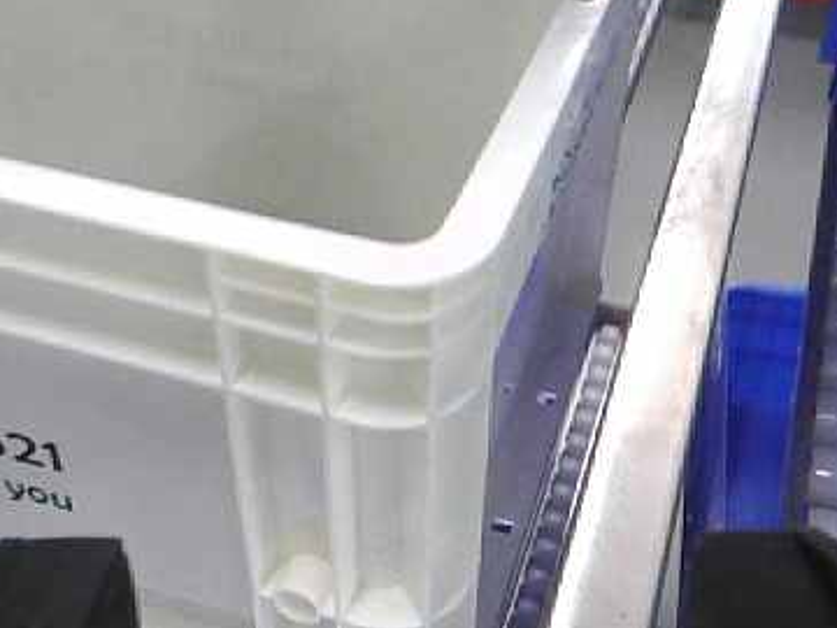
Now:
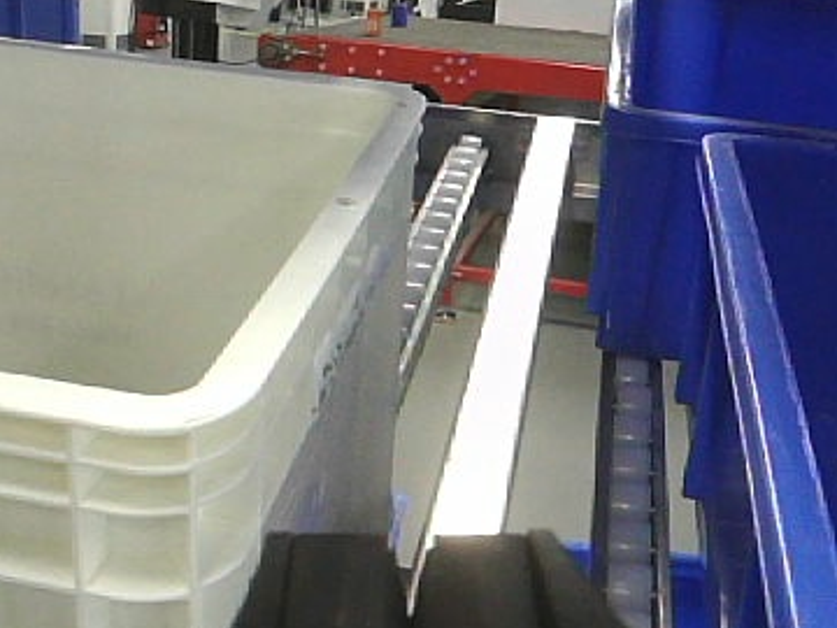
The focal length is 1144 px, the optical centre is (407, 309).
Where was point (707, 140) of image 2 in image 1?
out of view
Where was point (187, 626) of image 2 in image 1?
[425, 451]
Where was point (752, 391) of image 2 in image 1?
out of view
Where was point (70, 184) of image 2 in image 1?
out of view
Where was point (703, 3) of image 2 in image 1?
out of view
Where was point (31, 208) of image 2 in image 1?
out of view
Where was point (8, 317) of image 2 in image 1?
[223, 76]
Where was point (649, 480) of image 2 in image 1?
out of view
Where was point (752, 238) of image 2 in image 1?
out of view
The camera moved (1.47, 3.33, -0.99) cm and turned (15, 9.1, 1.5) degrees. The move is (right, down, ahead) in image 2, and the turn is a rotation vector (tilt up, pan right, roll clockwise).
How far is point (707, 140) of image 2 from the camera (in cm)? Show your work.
In image 1: out of view, so can't triangulate
Depth by eye ~ 65.0 cm
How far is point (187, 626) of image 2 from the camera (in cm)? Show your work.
In image 1: (425, 451)
Lens distortion: small
Without the rotation = (425, 451) rotated by (-15, -9.1, -1.5) degrees = (244, 779)
Disparity in y = 779 - 626 = 153 px
Pixels from centre = 779 - 309 = 470 px
Depth = (focal length * move down - pixels from centre * move ahead) / disparity = (1144 * 3.33 - 470 * (-0.99)) / 153 = (3809.52 - (-465.3)) / 153 = 4274.82 / 153 = 27.9 cm
